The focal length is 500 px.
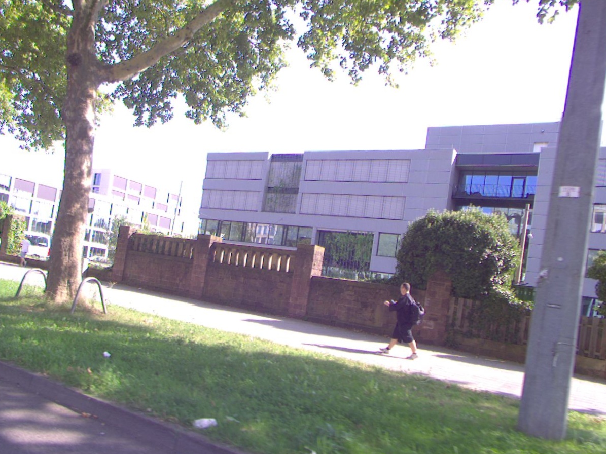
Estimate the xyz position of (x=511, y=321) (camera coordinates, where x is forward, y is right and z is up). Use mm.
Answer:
(13743, 5698, -2506)

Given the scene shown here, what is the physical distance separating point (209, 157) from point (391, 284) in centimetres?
5371

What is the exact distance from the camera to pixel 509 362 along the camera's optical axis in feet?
43.5

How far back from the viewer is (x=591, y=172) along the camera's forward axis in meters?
5.92

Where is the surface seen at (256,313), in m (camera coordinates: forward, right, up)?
(17.33, -1.62, -2.92)

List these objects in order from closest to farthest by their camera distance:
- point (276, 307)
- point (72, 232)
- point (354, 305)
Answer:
1. point (72, 232)
2. point (354, 305)
3. point (276, 307)

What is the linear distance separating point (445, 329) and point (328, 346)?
4.84 meters

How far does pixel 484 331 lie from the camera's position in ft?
46.1

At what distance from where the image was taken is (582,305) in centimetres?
585

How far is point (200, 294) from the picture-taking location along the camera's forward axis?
19.4 m

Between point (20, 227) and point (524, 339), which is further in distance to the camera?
point (20, 227)

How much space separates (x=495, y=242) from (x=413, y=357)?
4905 mm

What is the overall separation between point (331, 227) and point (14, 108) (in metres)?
35.7

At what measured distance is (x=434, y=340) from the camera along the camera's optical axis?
14.6 m

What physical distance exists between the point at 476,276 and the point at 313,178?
44.4 meters

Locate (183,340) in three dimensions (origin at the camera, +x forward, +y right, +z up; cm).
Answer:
(827, -202, -185)

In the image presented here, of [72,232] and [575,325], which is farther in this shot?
[72,232]

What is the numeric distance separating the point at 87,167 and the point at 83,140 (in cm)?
55

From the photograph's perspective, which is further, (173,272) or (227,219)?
(227,219)

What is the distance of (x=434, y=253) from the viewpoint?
1508 centimetres

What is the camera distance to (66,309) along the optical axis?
941 centimetres

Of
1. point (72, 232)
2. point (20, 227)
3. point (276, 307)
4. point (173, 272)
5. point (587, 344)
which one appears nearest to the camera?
point (72, 232)

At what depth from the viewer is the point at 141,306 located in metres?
14.3
